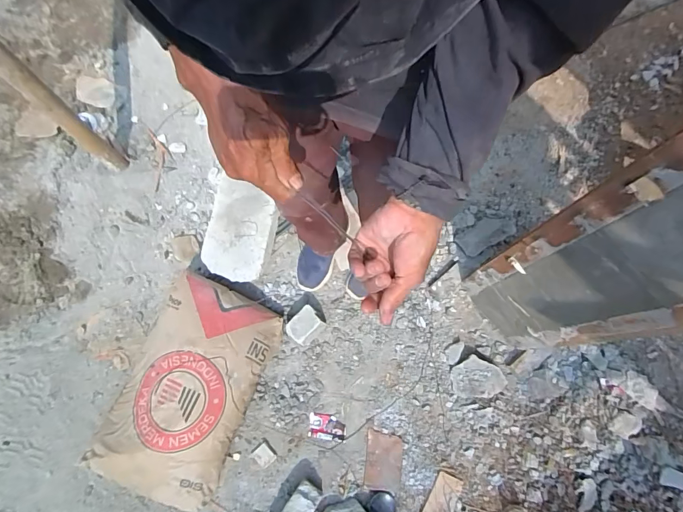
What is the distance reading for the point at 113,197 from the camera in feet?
4.179

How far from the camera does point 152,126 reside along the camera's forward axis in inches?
54.95

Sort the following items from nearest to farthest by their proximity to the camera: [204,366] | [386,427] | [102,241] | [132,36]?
1. [204,366]
2. [386,427]
3. [102,241]
4. [132,36]

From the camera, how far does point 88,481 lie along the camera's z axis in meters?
1.044

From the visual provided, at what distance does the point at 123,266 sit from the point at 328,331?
682mm

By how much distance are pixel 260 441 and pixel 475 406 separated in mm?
635

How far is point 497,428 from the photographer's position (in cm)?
111.5

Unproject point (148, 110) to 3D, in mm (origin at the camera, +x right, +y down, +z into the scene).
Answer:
(-686, -517, 1412)

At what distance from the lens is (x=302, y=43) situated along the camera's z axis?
213 millimetres

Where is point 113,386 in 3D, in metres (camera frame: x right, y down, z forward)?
(-0.668, 0.384, 1.136)

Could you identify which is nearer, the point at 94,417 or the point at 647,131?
the point at 94,417

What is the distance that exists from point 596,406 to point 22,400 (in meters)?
1.652

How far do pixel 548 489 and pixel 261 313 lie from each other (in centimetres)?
96.6

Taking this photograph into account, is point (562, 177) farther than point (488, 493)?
Yes

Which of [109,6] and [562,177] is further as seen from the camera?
[109,6]

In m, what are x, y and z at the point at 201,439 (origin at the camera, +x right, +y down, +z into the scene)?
(-0.350, 0.461, 0.961)

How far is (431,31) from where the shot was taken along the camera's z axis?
0.750ft

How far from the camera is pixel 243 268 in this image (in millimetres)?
1175

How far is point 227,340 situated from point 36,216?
74.7 centimetres

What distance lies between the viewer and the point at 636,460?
109.8 centimetres

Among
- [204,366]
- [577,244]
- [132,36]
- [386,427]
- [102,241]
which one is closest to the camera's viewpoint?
[577,244]

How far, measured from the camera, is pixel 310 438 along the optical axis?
1103 mm

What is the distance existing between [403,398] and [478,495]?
1.087 feet
